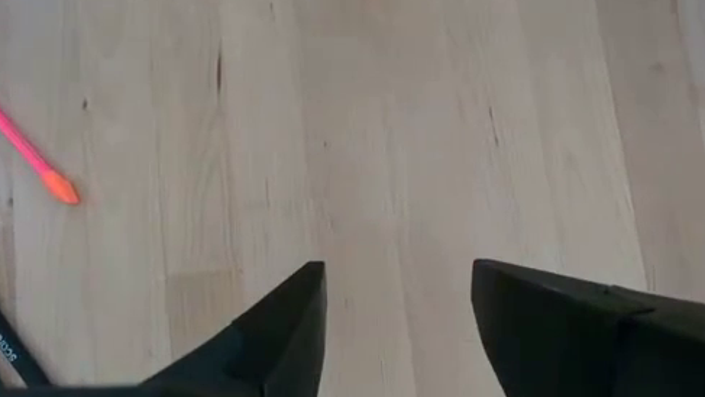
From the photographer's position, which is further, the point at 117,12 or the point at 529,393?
the point at 117,12

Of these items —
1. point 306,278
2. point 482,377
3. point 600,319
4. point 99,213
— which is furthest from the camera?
point 99,213

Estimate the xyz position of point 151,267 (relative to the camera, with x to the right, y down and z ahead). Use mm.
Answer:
(-123, 42, 284)

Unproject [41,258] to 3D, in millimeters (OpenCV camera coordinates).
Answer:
(-194, 37, 288)

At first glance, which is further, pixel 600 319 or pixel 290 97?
pixel 290 97

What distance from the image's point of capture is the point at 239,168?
288 mm

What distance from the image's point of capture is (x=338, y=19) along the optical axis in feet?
0.97

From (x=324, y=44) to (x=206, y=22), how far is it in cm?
7.9

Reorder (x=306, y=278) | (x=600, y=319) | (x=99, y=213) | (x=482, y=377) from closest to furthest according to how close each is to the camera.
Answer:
(x=600, y=319) < (x=306, y=278) < (x=482, y=377) < (x=99, y=213)

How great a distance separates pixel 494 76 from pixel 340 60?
9.6 centimetres

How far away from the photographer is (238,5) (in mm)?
300

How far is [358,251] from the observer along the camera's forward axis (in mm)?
279

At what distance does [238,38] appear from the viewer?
0.977 ft

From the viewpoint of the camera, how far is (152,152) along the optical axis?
292 millimetres

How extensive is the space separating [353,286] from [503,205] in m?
0.10

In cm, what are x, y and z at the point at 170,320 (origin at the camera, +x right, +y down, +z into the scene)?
(-11.0, 7.4, 28.0)

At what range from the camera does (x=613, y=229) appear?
0.893 ft

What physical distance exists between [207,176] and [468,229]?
0.533 ft

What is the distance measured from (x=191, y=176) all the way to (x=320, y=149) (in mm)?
82

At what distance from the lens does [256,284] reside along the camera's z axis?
0.28m

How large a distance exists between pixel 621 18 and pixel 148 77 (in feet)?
0.99

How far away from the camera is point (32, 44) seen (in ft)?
1.00

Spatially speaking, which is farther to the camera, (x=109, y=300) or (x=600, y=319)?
(x=109, y=300)
